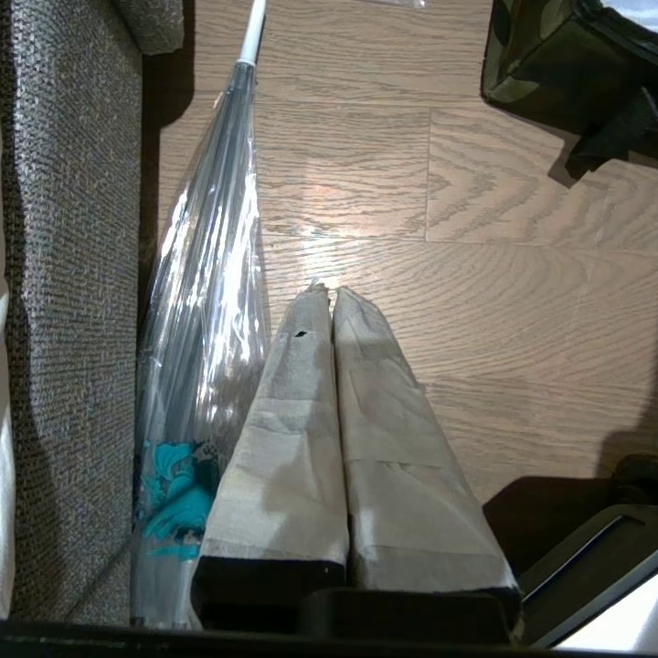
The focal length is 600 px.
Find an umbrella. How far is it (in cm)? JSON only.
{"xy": [205, 327], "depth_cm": 53.4}
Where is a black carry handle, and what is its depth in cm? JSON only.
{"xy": [611, 140], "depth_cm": 49.2}
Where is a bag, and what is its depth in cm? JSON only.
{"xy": [587, 74], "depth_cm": 47.2}
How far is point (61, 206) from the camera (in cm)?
30.4
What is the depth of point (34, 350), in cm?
28.5
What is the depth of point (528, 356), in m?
0.585
